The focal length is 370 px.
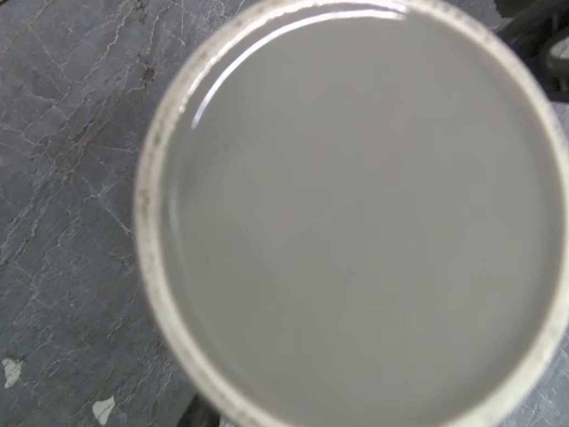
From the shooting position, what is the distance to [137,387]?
0.530ft

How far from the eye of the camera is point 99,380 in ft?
0.527

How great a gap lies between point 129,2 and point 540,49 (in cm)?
17.6

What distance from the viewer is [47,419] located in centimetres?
15.8

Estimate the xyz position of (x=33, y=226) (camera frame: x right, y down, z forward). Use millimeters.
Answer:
(-111, 5, 164)

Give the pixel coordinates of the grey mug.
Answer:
(359,224)

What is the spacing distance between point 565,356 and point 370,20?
7.50 inches

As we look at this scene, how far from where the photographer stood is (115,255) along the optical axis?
0.166 meters

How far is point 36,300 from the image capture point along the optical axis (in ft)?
0.530

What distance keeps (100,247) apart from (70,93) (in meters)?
0.069

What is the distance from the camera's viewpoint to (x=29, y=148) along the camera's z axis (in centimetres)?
16.7

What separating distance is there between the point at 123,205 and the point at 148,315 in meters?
0.048

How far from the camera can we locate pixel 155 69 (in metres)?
0.175

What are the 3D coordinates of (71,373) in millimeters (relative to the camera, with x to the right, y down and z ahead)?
(-91, 63, 160)

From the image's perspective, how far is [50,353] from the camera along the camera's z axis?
160 mm
